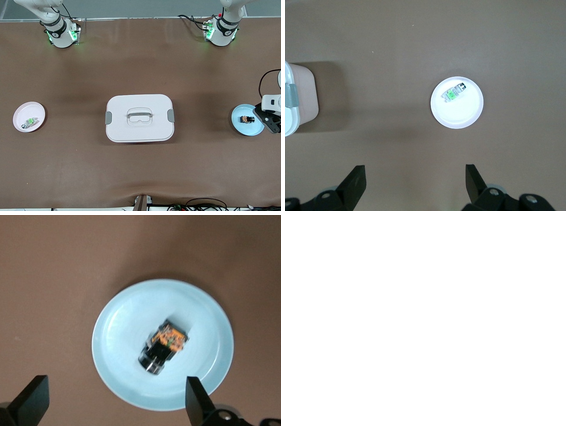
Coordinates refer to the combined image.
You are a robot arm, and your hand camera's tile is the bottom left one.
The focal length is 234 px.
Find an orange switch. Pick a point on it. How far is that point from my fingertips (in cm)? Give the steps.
Where the fingertips would meet: pixel (117, 389), depth ≈ 16.4 cm
Orange switch: pixel (166, 346), depth ≈ 28.6 cm
Ahead = object depth - fingertip depth = 28.6 - 16.4 = 12.2 cm
Right of the fingertips ≈ 5.2 cm
Down from the fingertips ≈ -0.7 cm
Straight-line distance = sqrt(ahead^2 + right^2 + down^2) = sqrt(12.2^2 + 5.2^2 + (-0.7)^2) = 13.3 cm
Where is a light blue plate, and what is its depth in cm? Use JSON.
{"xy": [124, 335], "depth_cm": 31.7}
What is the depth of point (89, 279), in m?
0.309
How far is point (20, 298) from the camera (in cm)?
32.3
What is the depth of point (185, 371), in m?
0.322
